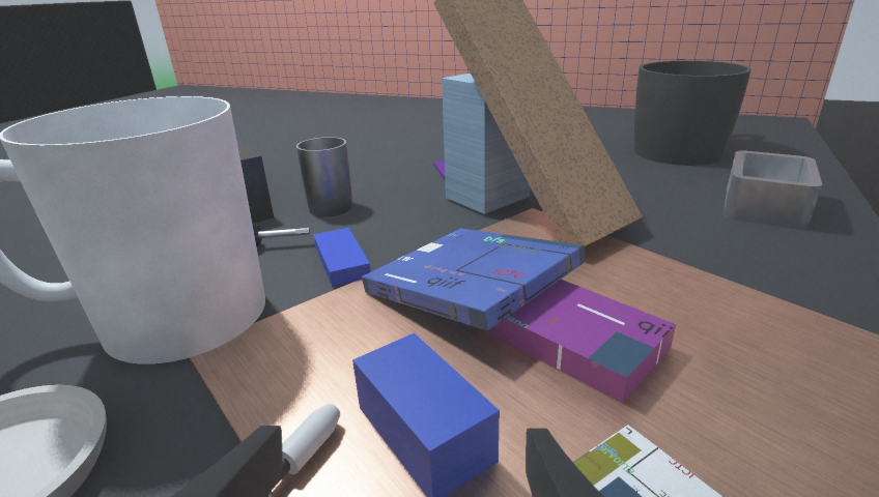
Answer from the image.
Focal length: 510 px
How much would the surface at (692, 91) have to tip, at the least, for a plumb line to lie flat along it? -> 2°
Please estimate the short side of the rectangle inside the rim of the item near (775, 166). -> 43 millimetres
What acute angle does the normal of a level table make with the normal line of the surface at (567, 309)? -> 0°
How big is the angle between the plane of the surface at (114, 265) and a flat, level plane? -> 88°
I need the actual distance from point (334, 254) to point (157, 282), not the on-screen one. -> 120 millimetres
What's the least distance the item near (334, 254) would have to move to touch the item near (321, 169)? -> 51 millimetres
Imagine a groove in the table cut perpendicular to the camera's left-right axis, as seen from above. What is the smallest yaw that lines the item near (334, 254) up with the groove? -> 21°
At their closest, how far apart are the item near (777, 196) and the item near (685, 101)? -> 58 millimetres
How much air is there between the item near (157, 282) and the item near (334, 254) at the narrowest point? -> 40 millimetres
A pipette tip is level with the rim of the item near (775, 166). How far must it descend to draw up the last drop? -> 27 millimetres
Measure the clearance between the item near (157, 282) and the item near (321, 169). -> 102 millimetres
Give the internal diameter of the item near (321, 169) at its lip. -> 37 millimetres
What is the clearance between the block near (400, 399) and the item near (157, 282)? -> 92 millimetres
